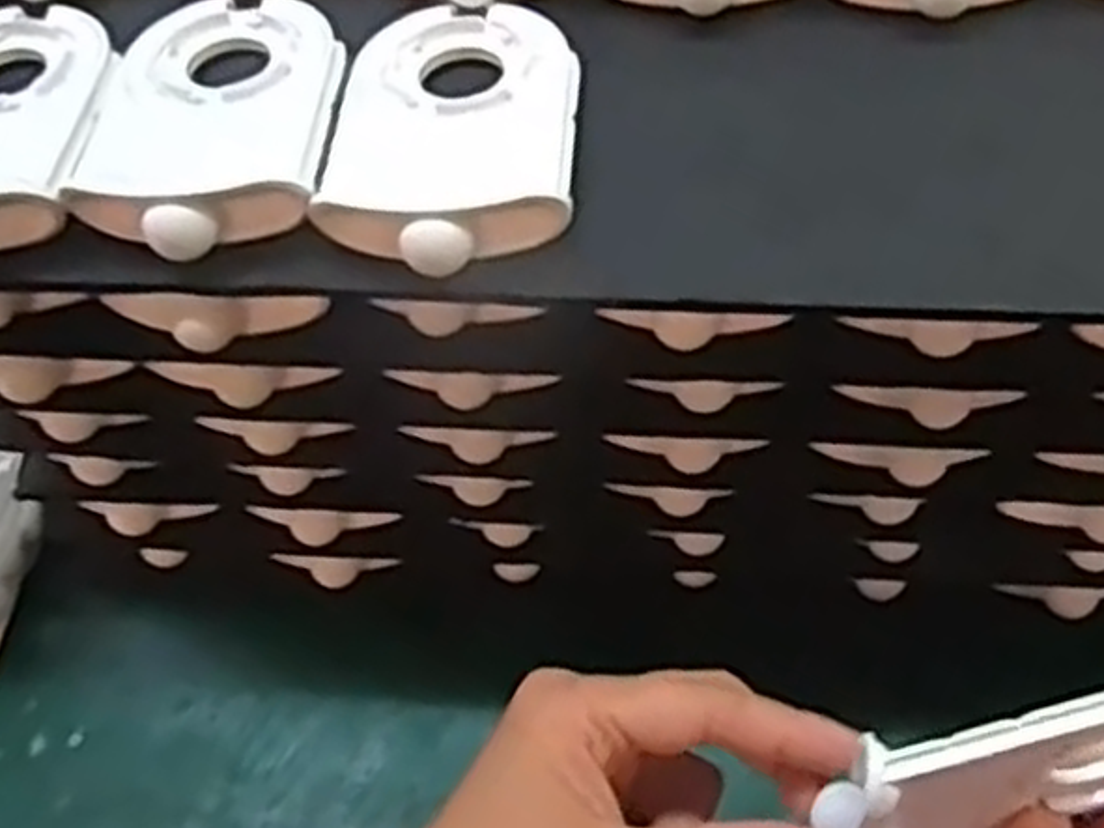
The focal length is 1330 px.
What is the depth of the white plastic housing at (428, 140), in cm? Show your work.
Opposite edges: (444, 5), (444, 277)
True span ≈ 6.5 cm
Span in pixels = 277 - 5 = 272 px
Depth = focal length × true span / span in pixels = 1330 × 6.5 / 272 = 31.8 cm
